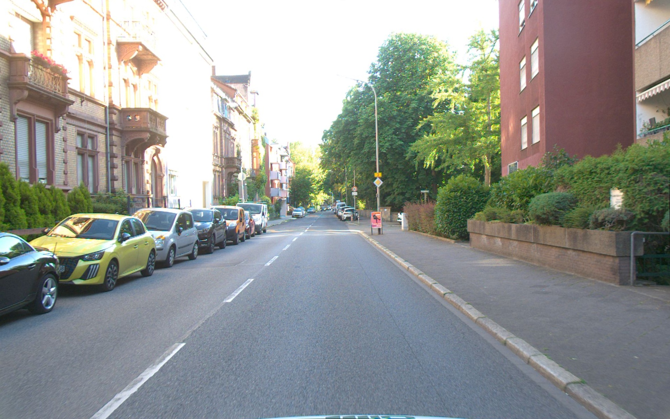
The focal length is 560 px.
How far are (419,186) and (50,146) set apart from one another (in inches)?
1840

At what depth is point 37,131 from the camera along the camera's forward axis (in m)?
19.3

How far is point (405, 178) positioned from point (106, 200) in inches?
1495

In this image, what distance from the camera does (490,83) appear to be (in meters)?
41.0

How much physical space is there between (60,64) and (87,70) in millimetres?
5140

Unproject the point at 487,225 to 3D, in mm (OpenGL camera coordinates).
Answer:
(4677, -599, -17956)

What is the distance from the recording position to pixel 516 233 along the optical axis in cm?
1518

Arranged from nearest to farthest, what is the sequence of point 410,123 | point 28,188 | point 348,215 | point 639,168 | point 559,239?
point 639,168, point 559,239, point 28,188, point 410,123, point 348,215

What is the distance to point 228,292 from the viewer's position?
1030 cm

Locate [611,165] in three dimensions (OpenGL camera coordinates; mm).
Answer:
(5333, 765, -11100)

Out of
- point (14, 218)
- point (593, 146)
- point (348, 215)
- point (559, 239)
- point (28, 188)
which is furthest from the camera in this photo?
point (348, 215)

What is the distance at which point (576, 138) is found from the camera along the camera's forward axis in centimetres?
2270

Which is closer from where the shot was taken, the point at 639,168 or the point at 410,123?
the point at 639,168

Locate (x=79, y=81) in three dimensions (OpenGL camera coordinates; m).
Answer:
(-10.80, 4.90, -23.32)

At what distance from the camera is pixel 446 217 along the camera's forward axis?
23002mm

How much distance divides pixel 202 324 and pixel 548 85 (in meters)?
19.5

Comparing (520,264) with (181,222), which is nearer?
(520,264)

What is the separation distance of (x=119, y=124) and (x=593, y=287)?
22813 millimetres

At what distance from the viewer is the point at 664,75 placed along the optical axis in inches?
634

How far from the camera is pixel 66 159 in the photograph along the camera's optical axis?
2097cm

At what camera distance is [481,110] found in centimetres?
4342

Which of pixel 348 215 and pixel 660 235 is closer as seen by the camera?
pixel 660 235

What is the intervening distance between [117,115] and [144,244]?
14921 millimetres
